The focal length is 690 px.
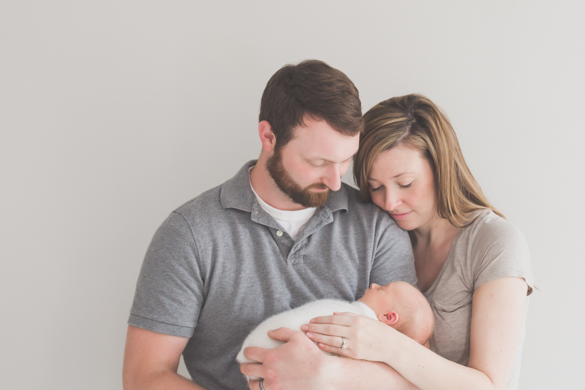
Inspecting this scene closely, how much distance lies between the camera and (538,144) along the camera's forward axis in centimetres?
181

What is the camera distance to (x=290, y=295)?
1.46 m

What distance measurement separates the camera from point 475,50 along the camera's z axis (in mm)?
1825

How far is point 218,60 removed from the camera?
6.30 ft

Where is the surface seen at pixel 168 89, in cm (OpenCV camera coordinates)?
(-33, -29, 194)

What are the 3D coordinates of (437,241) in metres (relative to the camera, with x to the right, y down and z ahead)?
(0.35, 0.11, 1.60)

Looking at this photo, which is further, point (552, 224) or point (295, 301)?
point (552, 224)

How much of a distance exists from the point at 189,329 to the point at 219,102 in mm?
712

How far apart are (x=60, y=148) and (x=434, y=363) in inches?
47.7

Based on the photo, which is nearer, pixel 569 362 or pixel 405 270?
pixel 405 270

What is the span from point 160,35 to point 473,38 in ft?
2.83

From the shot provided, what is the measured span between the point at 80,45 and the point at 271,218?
854 mm

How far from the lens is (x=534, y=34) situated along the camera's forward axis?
1.81 meters

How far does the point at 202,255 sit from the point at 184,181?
0.52 m

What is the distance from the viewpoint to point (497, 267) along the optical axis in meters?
1.40

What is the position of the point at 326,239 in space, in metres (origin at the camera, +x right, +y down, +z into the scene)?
(0.08, 0.10, 1.50)

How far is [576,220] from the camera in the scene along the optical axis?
1799 millimetres

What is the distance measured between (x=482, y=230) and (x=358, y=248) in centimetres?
28

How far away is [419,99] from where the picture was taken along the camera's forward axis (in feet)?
5.06

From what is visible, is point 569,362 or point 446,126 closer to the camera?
point 446,126

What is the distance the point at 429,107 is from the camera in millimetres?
1525
